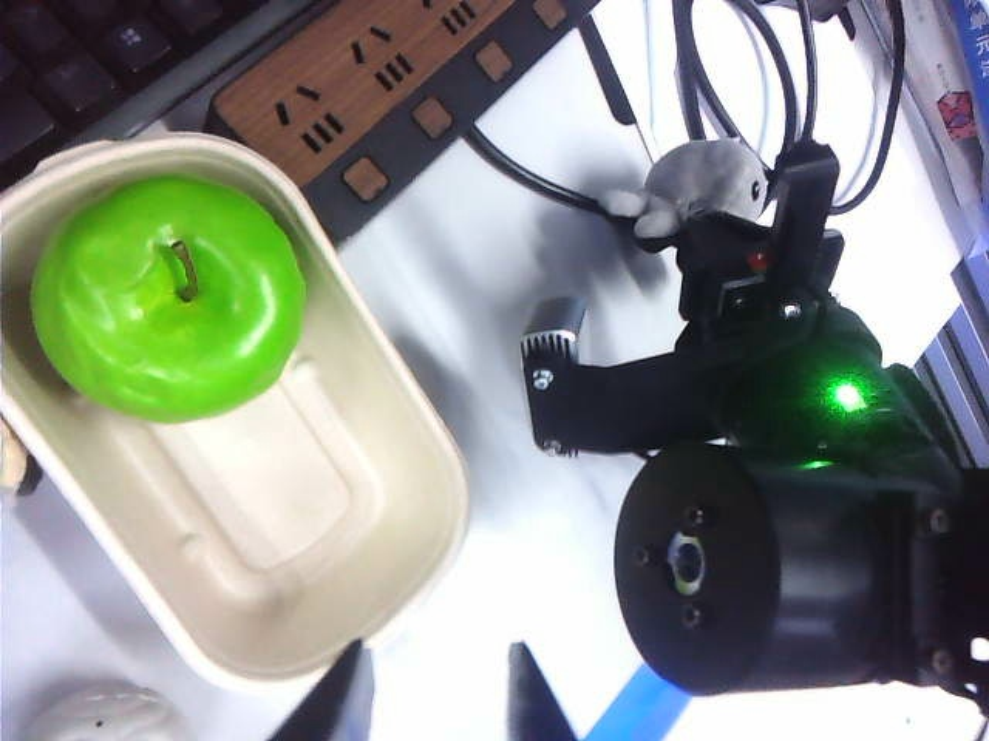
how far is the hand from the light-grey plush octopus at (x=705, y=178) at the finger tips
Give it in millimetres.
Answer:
282 millimetres
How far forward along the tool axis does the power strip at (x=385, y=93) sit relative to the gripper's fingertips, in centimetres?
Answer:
24.2 centimetres
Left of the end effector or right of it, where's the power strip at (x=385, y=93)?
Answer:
Left
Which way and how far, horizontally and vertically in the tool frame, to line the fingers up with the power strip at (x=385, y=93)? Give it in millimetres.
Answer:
43 millimetres to the left and 40 millimetres up
